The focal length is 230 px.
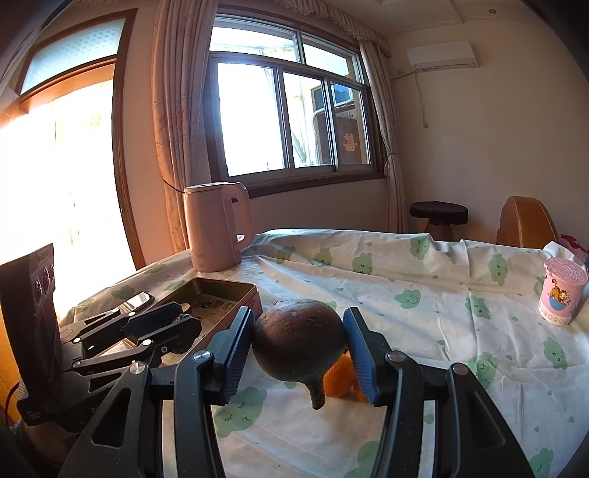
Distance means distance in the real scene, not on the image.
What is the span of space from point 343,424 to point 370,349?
149 millimetres

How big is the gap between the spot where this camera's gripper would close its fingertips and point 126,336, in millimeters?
154

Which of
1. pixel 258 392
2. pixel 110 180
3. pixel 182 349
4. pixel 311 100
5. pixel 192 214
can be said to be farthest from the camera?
pixel 311 100

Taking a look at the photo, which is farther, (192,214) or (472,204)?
(472,204)

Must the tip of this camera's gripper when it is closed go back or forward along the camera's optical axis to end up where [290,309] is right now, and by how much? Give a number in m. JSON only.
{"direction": "back", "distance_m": 0.025}

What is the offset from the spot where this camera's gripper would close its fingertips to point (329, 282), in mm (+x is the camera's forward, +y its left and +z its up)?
(292, -60, -19)

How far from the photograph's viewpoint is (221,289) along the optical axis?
1.295 feet

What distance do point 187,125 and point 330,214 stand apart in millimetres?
1270

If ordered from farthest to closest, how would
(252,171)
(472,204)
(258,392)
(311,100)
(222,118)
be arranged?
(472,204)
(311,100)
(252,171)
(222,118)
(258,392)

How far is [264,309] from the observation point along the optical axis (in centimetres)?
36.9

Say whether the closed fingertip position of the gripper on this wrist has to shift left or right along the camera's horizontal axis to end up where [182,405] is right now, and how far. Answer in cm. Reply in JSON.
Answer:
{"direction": "left", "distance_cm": 3.4}

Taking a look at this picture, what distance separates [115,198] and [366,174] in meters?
2.061

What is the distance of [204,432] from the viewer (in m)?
0.040

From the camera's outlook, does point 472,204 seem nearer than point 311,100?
No

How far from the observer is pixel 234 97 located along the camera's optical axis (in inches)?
47.63

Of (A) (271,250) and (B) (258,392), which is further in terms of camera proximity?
(A) (271,250)

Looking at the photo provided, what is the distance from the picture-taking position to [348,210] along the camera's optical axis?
6.403ft

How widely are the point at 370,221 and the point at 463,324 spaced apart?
6.724ft

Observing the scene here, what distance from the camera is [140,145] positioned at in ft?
2.818

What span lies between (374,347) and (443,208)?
2167 mm

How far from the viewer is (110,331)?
5.29 inches

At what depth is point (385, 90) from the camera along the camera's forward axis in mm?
1788

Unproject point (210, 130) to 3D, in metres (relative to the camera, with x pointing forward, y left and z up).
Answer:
(1.101, 0.500, 0.713)

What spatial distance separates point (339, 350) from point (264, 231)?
1412 mm

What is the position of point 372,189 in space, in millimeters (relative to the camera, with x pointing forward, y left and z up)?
(2116, -753, 644)

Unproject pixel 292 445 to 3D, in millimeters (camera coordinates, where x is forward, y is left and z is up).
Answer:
(146, 4, -170)

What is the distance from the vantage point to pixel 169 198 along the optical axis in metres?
0.996
